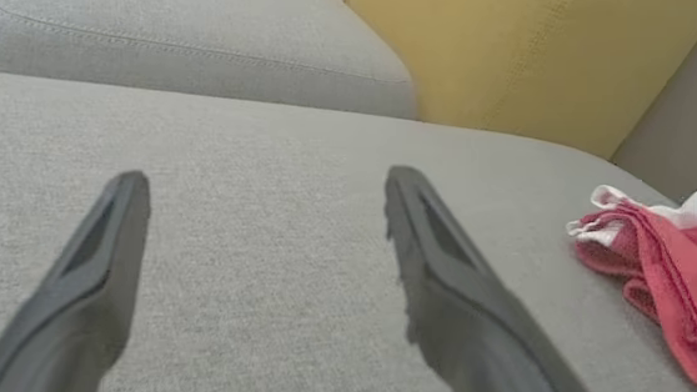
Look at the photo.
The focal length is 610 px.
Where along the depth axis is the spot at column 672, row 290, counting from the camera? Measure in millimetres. Roughly 376 millimetres
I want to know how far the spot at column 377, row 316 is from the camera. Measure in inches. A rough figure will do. Roughly 11 inches
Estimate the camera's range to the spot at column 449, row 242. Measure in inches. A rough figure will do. Roughly 4 inches
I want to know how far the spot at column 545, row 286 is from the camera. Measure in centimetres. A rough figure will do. Roughly 38 centimetres
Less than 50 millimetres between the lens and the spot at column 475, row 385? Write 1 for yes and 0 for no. 0
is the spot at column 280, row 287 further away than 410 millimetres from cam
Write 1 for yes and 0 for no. 0
